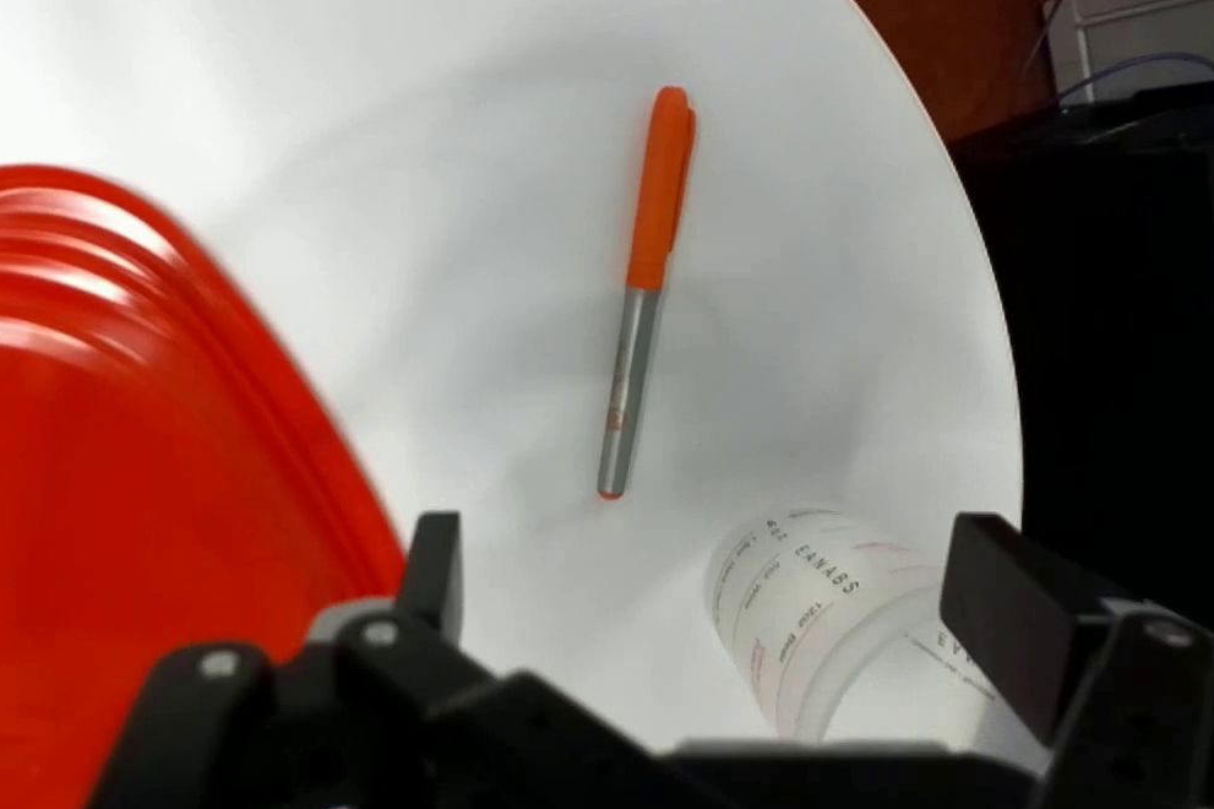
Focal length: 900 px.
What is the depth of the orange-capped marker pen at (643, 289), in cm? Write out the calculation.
Physical size ~ 14.0 cm
Endpoints: (608, 498), (678, 89)
Apparent size = sqrt((678 - 608)**2 + (498 - 89)**2) = 415 px
Depth = focal length * physical size / apparent size = 900 * 14.0 / 415 = 30.4 cm
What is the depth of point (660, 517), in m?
0.334
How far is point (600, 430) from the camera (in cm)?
32.1
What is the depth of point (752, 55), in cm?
29.8
